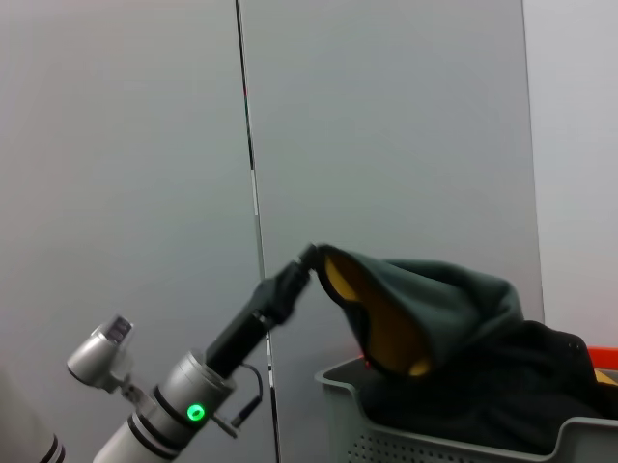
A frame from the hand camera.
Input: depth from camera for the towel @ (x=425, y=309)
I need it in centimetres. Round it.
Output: Approximately 50 centimetres.
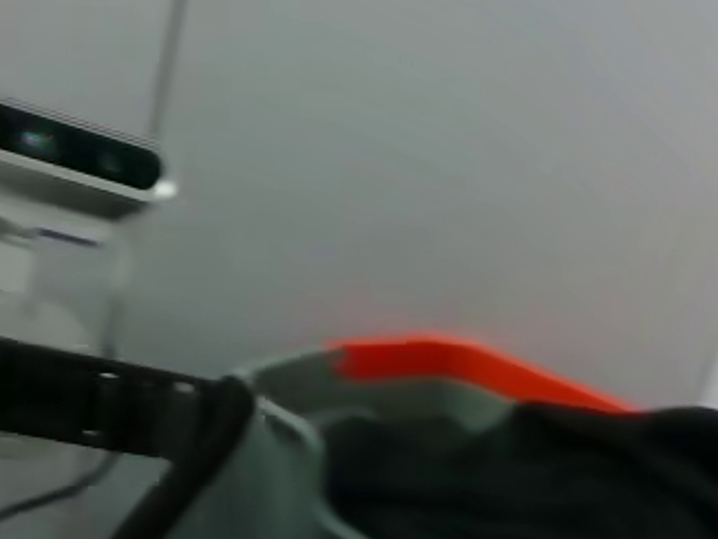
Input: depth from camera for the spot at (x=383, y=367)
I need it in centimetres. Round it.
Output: Approximately 76 centimetres.
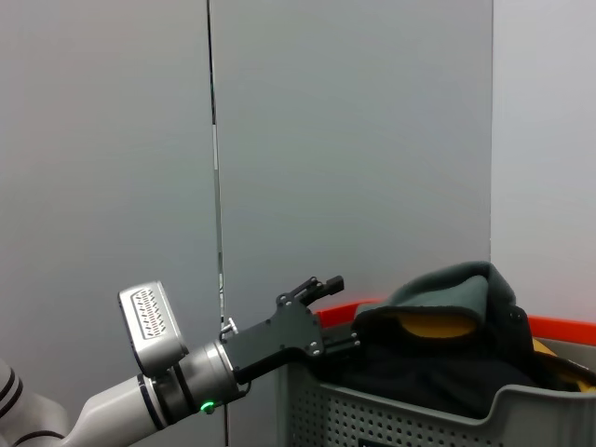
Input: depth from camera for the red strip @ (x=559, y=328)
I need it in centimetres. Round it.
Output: Approximately 69 centimetres.
